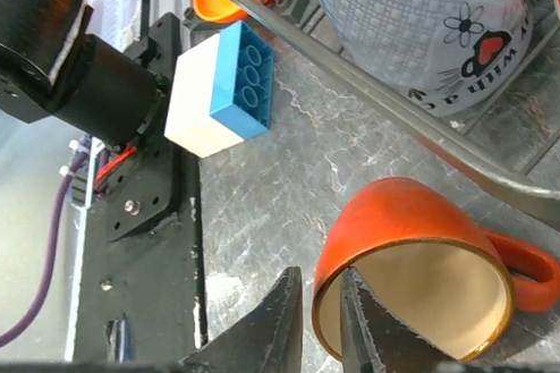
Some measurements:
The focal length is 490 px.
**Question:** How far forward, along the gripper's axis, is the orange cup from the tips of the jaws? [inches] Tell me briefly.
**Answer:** Approximately 0.4 inches.

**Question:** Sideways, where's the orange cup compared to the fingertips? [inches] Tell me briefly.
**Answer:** 1.5 inches right.

